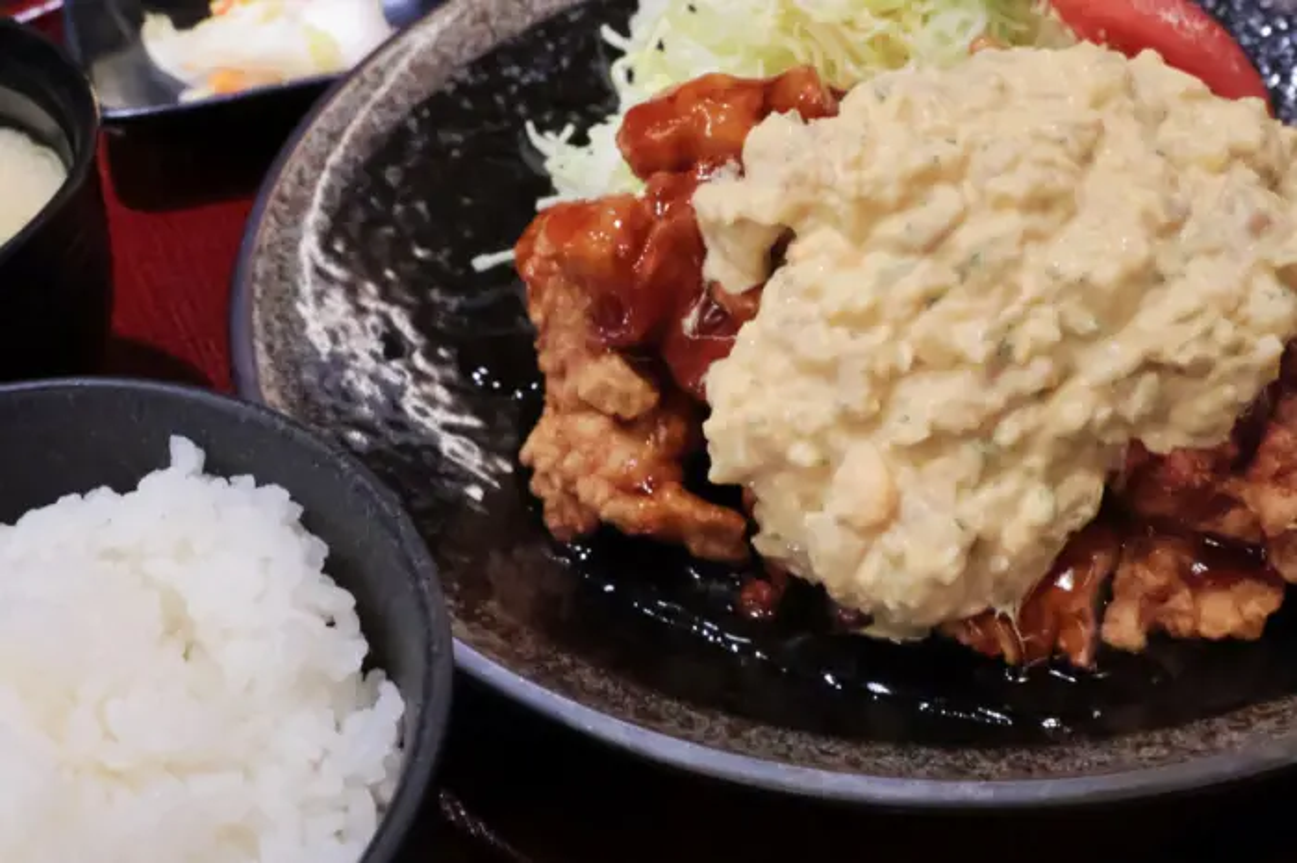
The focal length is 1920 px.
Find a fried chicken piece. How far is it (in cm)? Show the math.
Position in the image: (606, 397)
Edges: (554, 208), (647, 534)
Apparent size = √((647 − 554)² + (534 − 208)²) = 339 px
Real size ≈ 6.8 cm
Distance from the camera = focal length × real size / apparent size = 1920 × 6.8 / 339 = 38.5 cm
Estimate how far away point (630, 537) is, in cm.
38.9
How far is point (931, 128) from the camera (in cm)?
36.6
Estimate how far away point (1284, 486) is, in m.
0.362
